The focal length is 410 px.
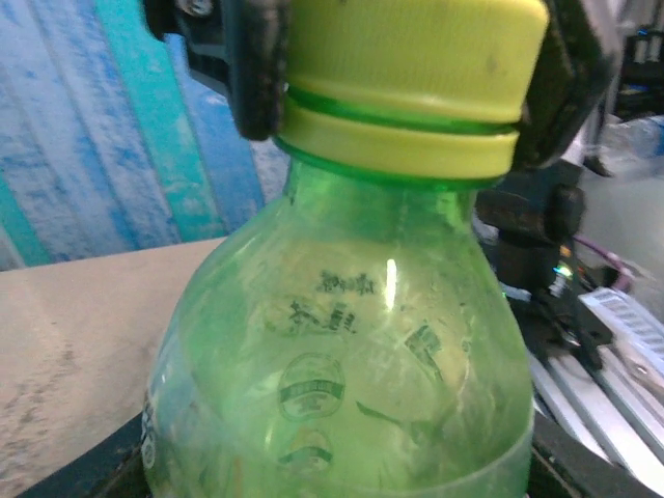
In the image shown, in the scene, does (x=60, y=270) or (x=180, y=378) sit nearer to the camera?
(x=180, y=378)

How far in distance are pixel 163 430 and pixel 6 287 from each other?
71.4 centimetres

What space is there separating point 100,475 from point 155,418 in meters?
0.01

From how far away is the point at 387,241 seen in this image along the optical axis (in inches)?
2.57

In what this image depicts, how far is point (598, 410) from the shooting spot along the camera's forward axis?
0.977ft

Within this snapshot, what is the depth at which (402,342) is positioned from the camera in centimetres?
6.1

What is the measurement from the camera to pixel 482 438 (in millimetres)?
60

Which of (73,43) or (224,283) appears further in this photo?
(73,43)

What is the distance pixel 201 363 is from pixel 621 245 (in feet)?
1.83

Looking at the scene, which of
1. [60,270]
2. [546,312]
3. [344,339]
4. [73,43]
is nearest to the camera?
[344,339]

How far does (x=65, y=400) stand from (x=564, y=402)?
439 mm

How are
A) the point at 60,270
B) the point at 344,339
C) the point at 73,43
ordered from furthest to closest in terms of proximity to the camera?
the point at 60,270 → the point at 73,43 → the point at 344,339

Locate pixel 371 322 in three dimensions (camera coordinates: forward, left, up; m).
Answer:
(0.062, -0.006, -0.011)

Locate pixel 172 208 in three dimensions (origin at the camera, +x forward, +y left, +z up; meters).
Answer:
(0.688, 0.275, 0.071)

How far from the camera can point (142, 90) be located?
0.60 m

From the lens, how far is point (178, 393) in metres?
0.06

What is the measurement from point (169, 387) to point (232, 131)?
61.8 cm

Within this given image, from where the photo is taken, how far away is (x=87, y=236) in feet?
2.32

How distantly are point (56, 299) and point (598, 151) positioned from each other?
861mm

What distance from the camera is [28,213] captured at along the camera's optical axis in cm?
68.3

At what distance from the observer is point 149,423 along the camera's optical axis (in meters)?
0.06

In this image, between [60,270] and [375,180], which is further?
[60,270]

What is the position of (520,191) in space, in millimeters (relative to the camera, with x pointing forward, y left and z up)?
(345, -159, 50)
